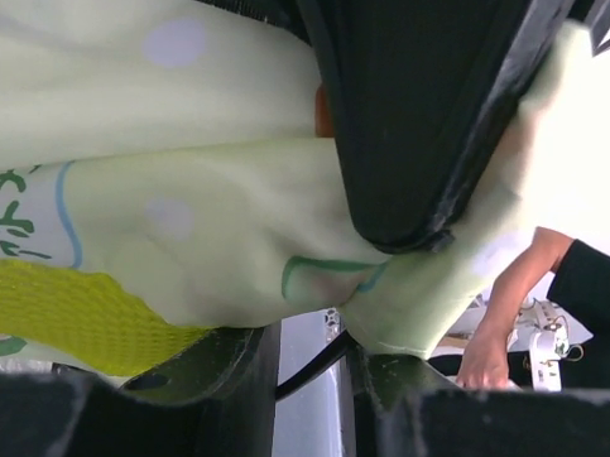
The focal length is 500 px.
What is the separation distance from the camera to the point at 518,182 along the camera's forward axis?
6.3 centimetres

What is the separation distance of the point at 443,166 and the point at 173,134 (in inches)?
1.78

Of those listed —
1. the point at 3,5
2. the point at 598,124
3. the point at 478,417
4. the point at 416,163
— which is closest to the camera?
the point at 478,417

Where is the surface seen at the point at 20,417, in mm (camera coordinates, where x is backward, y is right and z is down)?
(-33, -19, 13)

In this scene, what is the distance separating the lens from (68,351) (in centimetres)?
12.4

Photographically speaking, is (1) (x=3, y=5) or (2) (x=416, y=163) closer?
(2) (x=416, y=163)

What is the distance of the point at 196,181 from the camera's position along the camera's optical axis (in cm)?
8.3

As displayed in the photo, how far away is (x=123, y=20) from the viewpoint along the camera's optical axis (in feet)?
0.26

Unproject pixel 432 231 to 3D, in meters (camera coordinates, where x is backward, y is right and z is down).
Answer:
(-0.065, 0.017, 0.000)

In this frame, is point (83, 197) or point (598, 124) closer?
point (83, 197)

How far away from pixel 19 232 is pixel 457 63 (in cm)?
8.5

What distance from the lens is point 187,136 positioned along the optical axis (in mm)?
82

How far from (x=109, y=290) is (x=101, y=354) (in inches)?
0.97

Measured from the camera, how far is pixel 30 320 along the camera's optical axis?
0.382 feet

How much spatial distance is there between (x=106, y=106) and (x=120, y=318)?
0.05 m

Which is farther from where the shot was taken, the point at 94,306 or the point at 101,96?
the point at 94,306

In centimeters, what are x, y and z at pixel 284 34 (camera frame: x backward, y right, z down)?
(-7.8, -0.3, -3.0)

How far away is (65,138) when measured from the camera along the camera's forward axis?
8.5 centimetres

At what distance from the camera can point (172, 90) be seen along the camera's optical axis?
8.1cm

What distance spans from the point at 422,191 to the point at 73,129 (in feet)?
0.19

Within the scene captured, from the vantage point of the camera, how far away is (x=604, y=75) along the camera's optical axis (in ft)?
3.31

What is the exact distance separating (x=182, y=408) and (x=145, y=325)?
0.08 meters

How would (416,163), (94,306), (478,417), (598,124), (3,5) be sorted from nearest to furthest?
(478,417) < (416,163) < (3,5) < (94,306) < (598,124)
